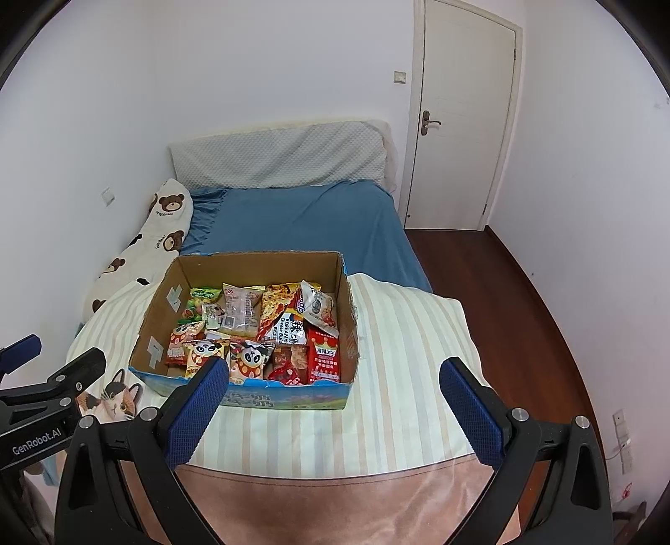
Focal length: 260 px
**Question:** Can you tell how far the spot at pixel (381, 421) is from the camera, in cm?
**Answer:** 38.9

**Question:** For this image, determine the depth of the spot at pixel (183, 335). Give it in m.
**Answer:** 0.428

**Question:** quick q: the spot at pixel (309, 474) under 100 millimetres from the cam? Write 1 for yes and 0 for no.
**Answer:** 0

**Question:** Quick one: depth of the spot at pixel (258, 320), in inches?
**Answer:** 20.1

